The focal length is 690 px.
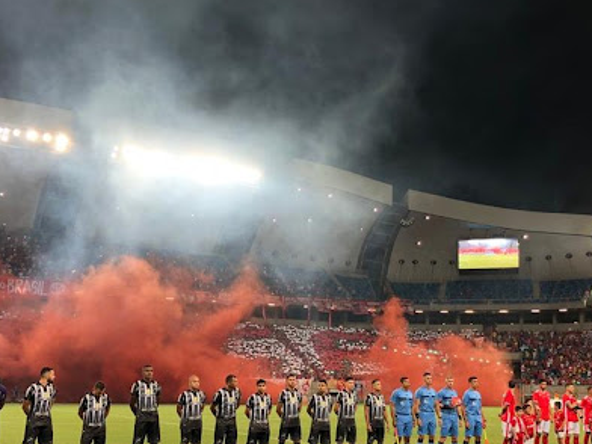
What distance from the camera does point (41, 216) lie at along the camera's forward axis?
55099mm

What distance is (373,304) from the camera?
218 ft

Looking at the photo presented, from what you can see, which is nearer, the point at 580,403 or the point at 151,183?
the point at 580,403

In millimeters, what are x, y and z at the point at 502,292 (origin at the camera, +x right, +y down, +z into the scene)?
(21160, 7209, 69452)

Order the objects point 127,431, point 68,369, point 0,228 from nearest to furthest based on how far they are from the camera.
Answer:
point 127,431 → point 68,369 → point 0,228

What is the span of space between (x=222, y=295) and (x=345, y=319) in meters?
16.5

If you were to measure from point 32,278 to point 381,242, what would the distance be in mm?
33749

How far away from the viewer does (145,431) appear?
45.0ft

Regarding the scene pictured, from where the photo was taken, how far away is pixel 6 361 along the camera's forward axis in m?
43.8

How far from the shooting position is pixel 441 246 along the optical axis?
70.2 metres

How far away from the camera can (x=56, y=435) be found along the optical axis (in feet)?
73.9

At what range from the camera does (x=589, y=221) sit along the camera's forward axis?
210 ft

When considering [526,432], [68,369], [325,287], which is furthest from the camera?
[325,287]

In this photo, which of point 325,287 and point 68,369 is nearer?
point 68,369

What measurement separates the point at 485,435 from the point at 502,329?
47097 millimetres

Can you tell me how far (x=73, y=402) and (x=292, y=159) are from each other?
2486cm

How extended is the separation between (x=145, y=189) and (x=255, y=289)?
13264 mm

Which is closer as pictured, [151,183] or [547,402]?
[547,402]

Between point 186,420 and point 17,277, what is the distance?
1523 inches

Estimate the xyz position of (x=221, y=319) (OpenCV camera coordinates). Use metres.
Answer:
(-5.83, 7.66, 53.74)

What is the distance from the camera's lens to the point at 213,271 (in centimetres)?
6123

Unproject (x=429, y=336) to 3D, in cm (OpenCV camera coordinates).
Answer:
(1317, 1124, 6666)

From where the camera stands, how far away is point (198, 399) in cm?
1435
